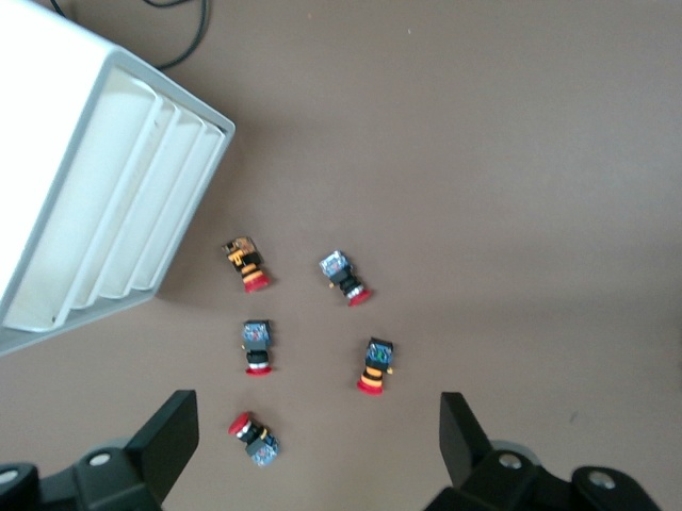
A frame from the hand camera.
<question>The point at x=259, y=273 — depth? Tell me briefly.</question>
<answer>The depth is 59.1 centimeters.</answer>
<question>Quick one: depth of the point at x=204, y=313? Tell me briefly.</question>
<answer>Depth: 63.0 centimeters.</answer>
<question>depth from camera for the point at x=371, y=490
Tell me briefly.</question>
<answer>It's about 64.1 centimeters away.</answer>
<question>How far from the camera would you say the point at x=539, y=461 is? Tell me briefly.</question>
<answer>That's 61.7 centimeters.</answer>
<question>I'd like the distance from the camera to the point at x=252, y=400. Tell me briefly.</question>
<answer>I'd estimate 63.9 centimeters.</answer>
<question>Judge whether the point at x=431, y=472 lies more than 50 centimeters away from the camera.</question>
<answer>Yes.</answer>
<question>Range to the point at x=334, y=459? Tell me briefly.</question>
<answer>I'd estimate 64.0 centimeters.</answer>
